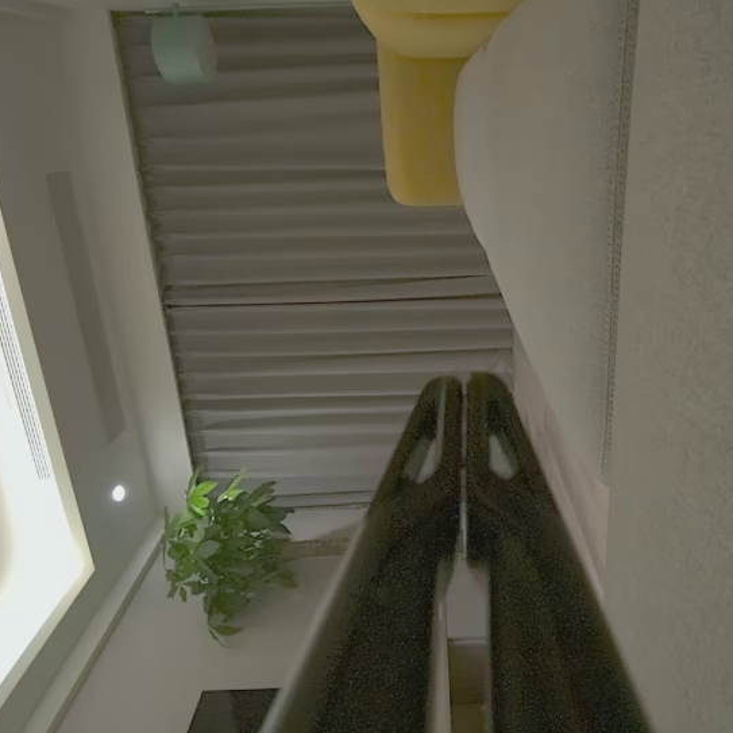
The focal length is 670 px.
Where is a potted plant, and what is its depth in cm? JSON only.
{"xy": [224, 535], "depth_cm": 339.9}
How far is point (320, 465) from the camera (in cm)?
429.4
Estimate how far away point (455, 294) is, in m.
3.941
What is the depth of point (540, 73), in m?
0.744
